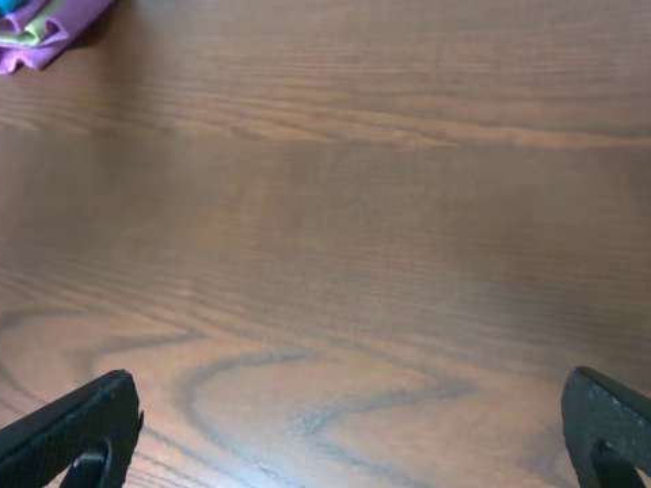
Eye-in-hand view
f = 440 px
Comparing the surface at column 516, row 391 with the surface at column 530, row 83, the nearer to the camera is the surface at column 516, row 391.
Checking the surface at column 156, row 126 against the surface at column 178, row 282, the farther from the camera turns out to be the surface at column 156, row 126.
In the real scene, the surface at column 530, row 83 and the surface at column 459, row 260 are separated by 16.6cm, point to point.
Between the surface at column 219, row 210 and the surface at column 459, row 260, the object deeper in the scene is the surface at column 219, row 210.
